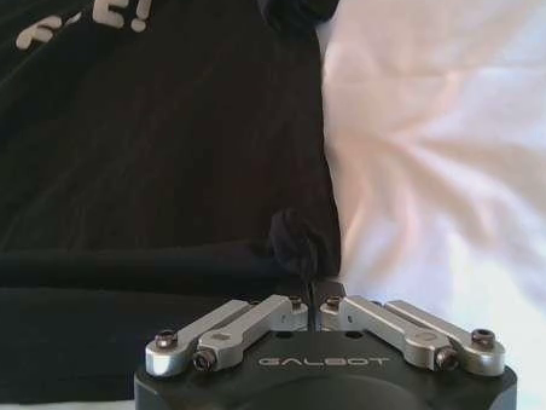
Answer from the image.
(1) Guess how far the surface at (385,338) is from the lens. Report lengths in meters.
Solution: 0.144 m.
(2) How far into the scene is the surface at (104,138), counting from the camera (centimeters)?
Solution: 38.5 cm.
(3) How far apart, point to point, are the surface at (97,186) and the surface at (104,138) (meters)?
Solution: 0.050 m.
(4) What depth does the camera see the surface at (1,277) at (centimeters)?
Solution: 29.2 cm.
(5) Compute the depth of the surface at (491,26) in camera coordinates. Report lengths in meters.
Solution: 0.328 m.
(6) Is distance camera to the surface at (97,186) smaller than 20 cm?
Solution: No.
